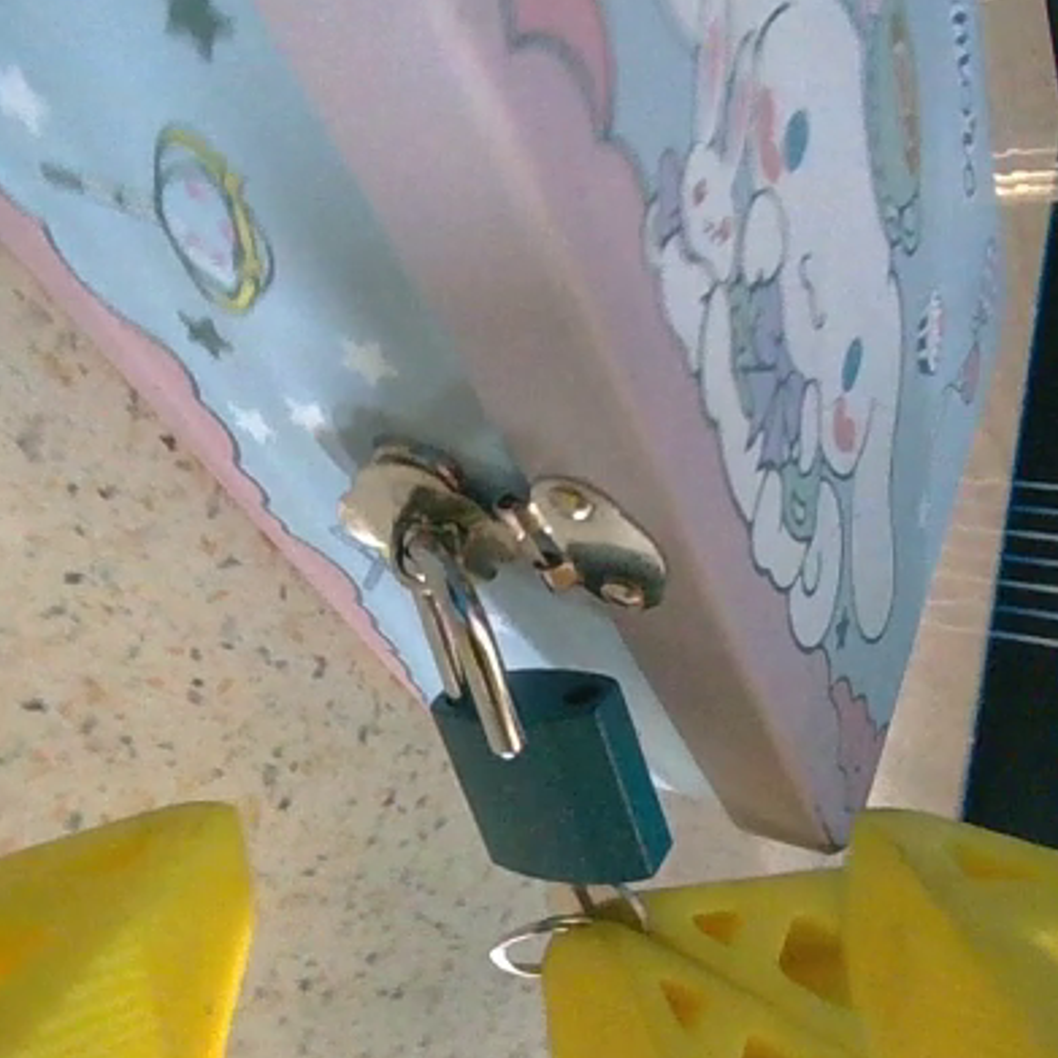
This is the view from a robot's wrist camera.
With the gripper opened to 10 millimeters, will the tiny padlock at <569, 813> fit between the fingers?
No.
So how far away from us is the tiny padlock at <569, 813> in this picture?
124 millimeters.
